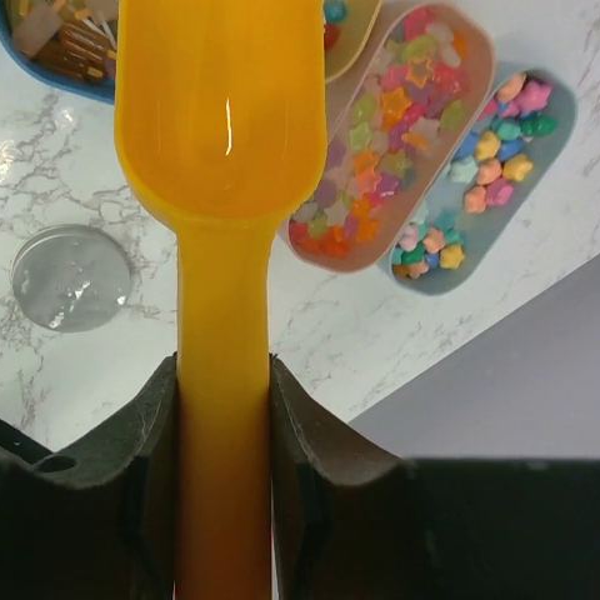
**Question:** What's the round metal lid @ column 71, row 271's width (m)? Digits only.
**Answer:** 0.083

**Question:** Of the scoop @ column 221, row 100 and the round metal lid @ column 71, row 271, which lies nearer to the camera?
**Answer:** scoop

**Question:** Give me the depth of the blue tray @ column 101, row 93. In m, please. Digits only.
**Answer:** 0.282

